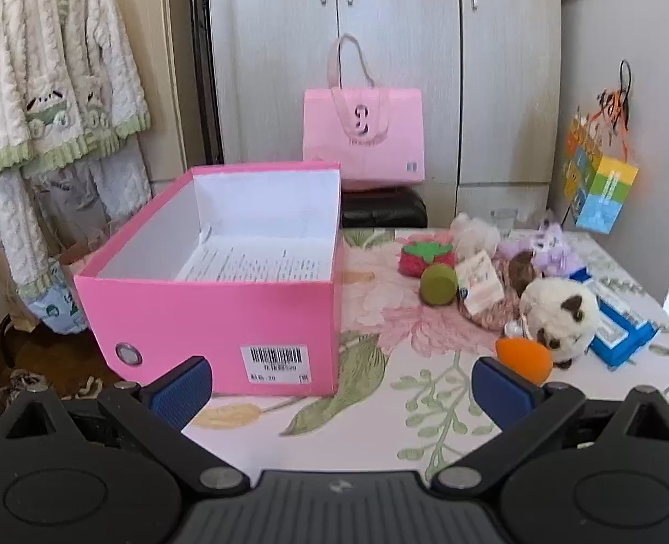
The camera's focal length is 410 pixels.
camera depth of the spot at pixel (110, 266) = 12.6 in.
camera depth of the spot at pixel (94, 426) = 3.1 in.
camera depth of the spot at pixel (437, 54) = 39.4 in.
